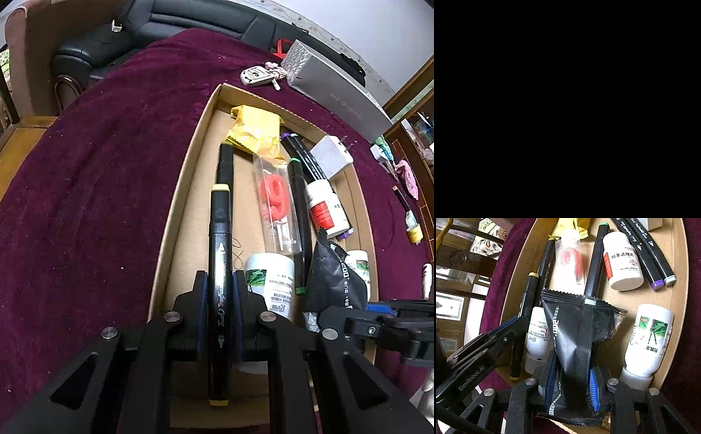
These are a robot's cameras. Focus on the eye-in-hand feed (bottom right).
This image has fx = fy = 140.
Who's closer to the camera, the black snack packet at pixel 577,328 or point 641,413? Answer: Point 641,413
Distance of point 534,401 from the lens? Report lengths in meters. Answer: 0.068 m
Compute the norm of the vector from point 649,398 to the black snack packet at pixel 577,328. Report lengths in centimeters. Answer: 6.9 cm
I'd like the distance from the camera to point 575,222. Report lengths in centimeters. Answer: 14.1 cm
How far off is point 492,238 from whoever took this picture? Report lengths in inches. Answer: 24.4 in
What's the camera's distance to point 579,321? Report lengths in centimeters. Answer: 10.3 cm
